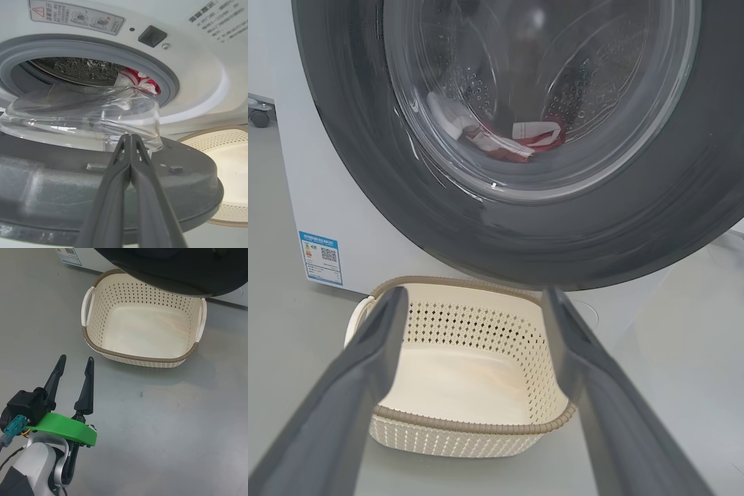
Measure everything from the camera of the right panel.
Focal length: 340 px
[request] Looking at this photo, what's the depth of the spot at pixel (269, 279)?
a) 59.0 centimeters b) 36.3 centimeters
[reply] a) 59.0 centimeters
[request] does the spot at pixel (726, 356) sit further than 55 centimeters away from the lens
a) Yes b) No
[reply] a) Yes
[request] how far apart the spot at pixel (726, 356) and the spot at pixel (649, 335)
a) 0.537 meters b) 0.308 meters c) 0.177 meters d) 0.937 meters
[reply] c) 0.177 meters
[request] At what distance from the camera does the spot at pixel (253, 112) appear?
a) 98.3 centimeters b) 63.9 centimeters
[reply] a) 98.3 centimeters
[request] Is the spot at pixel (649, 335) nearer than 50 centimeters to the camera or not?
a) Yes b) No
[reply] b) No
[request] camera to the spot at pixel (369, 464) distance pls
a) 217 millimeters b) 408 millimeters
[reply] b) 408 millimeters
